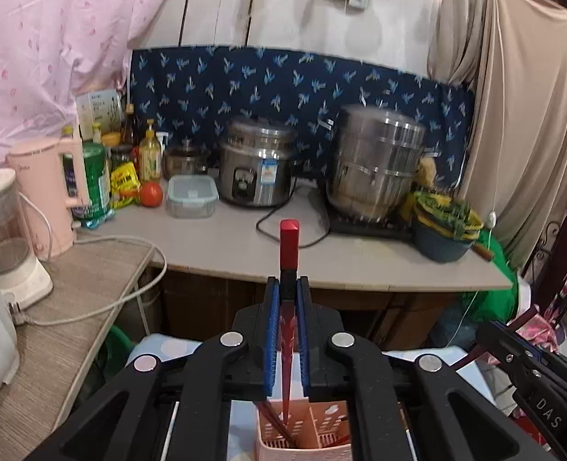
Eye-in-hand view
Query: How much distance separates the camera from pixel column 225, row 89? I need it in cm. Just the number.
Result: 95.9
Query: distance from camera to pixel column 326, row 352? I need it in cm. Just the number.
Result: 7.8
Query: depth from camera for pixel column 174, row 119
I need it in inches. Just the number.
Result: 40.7
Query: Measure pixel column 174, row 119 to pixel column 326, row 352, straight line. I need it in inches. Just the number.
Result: 46.0
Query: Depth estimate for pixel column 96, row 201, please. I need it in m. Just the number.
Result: 0.630
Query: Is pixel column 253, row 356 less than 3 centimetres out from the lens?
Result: nope
